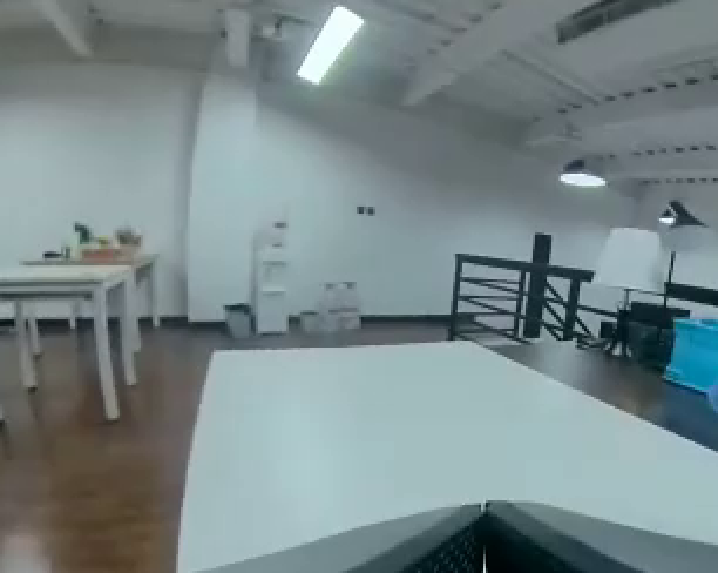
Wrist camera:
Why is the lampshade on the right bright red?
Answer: The lampshade on the right isn't red; it is white.
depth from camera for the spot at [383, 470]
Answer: ~1.1 feet
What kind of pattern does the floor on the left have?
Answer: Brown wood grain
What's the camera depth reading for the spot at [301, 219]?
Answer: ~12.7 feet
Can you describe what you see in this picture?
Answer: A white table stretches out ahead in a room with white walls and a wooden floor, with more tables to the left and a dark railing, a lamp and a blue container to the right.
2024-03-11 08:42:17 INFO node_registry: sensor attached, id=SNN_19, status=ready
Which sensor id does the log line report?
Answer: SNN_19
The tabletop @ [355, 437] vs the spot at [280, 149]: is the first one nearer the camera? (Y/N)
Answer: Y
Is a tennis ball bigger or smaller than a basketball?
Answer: A tennis ball is smaller than a basketball.
